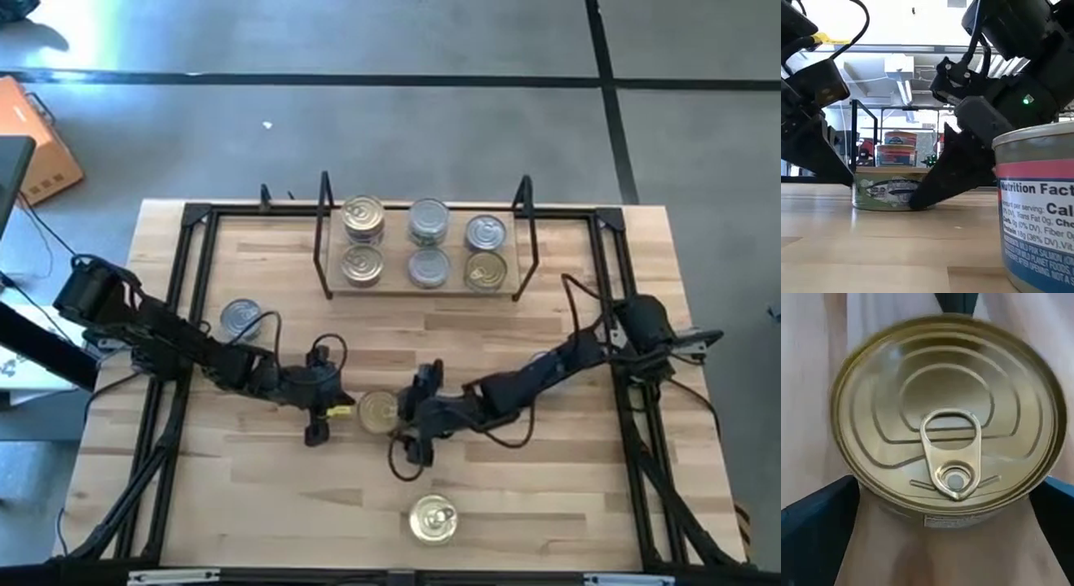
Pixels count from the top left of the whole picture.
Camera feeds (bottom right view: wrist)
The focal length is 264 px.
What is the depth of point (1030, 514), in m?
0.11
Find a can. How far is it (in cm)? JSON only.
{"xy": [946, 422], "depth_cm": 9.0}
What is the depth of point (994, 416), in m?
0.09
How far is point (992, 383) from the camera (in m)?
0.10
